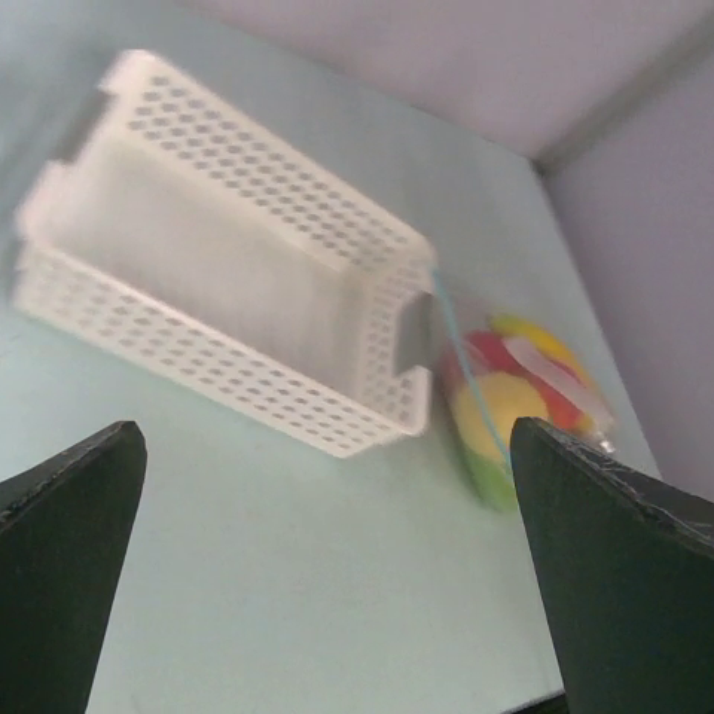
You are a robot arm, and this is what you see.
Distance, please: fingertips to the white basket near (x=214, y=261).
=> 40.2 cm away.
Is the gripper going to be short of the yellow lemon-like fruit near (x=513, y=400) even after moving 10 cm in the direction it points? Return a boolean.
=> true
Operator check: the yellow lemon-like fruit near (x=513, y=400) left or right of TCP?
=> Should be right.
